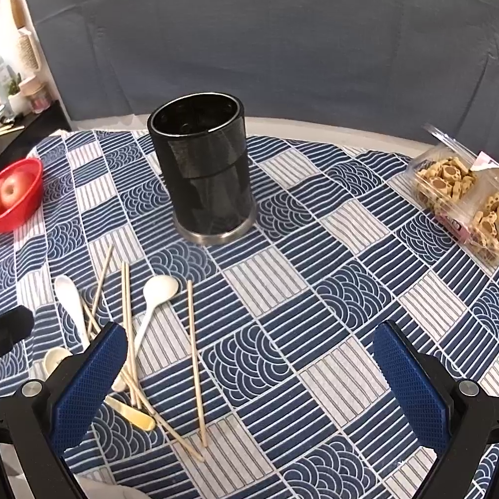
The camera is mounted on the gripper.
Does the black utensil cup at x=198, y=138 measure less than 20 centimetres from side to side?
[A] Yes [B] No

[A] Yes

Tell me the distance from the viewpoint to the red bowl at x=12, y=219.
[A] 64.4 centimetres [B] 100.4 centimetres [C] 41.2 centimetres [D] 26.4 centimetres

[C] 41.2 centimetres

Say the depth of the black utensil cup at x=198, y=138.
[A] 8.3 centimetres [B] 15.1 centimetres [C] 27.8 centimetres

[C] 27.8 centimetres

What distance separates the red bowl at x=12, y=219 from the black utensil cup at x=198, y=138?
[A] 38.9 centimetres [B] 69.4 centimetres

[A] 38.9 centimetres

